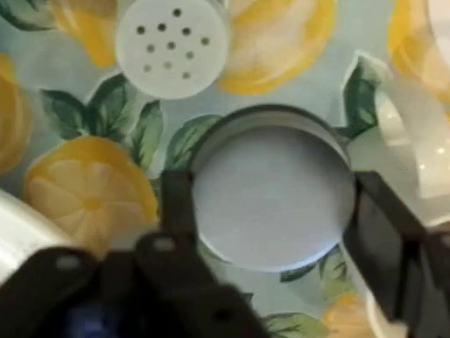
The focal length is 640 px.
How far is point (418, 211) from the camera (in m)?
0.252
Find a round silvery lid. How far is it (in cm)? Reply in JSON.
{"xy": [273, 177], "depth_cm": 16.6}
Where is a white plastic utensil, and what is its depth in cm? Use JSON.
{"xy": [448, 26], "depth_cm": 31.5}
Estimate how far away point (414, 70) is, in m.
0.325
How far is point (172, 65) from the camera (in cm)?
22.3
